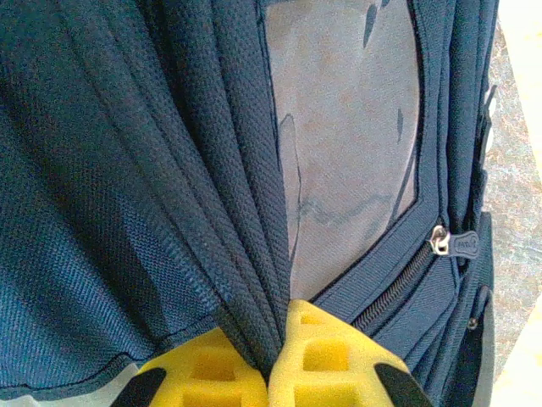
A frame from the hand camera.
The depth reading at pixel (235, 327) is 70 mm.
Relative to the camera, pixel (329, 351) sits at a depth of 71 mm.
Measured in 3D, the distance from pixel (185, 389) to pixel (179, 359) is 10 mm.
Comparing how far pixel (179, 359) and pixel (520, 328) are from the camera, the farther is pixel (520, 328).
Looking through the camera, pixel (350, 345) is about 70 mm away.
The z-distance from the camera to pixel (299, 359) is 66 mm.
